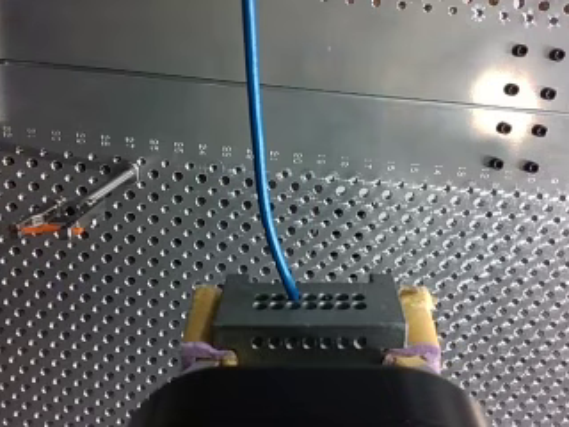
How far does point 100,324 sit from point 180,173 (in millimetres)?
164

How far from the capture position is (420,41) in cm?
42.4

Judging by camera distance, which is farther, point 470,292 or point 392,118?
point 470,292

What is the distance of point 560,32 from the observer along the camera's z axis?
419 millimetres

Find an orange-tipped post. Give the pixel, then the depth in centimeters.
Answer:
[72, 212], 33.7 centimeters

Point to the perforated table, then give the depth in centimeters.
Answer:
(502,294), 48.4 centimeters

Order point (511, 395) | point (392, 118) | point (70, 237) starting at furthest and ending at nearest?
1. point (511, 395)
2. point (70, 237)
3. point (392, 118)

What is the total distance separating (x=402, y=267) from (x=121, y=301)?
258 millimetres

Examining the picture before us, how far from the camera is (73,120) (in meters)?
0.449

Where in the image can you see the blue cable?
[258,152]

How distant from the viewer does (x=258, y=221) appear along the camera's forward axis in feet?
1.545

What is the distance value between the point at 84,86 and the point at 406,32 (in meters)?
0.260

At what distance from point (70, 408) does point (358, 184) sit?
357 millimetres

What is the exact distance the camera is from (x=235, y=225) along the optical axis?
47.2cm

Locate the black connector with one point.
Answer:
[306, 314]

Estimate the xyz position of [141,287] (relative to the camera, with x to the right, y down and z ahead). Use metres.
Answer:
(-0.130, 0.067, 0.490)

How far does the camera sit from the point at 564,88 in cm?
43.1

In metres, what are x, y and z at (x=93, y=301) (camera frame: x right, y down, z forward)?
(-0.174, 0.081, 0.495)

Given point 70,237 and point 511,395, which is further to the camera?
point 511,395

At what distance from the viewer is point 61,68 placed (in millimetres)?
438

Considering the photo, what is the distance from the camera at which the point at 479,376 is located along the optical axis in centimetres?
51.0
